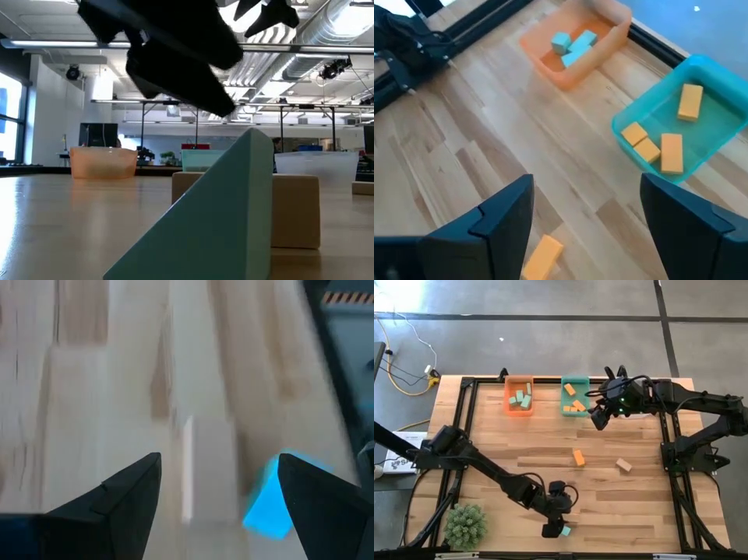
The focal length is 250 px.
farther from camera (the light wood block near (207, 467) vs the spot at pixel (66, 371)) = the spot at pixel (66, 371)
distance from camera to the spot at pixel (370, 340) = 1.304 m
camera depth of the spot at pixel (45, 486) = 0.158 m
